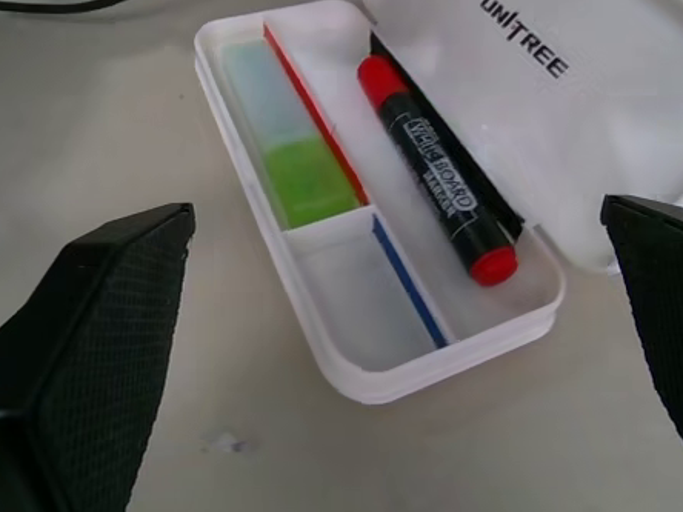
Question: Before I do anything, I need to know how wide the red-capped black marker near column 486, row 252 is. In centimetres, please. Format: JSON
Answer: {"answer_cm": 1.4}

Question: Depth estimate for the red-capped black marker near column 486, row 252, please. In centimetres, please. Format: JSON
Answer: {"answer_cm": 19.0}

